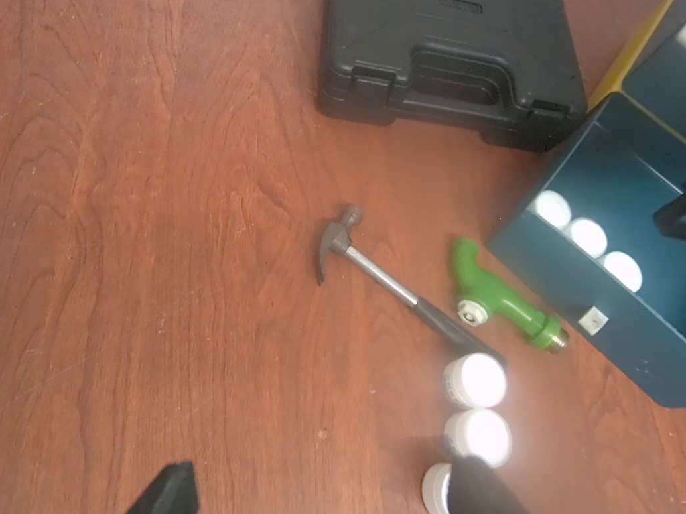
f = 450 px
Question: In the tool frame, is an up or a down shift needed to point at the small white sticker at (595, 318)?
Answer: Down

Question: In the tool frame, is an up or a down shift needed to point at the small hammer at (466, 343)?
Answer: Down

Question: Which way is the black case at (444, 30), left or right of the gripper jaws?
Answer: Right

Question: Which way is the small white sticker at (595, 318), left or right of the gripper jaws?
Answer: Right

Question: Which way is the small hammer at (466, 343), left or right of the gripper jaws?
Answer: Right

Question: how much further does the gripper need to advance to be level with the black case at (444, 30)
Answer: Approx. 35.0 cm

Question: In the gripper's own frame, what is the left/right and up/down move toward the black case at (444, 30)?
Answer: Right: 10.2 cm, up: 5.1 cm

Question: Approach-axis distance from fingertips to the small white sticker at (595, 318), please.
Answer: Approx. 21.1 cm

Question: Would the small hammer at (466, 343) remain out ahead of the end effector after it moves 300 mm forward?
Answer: No

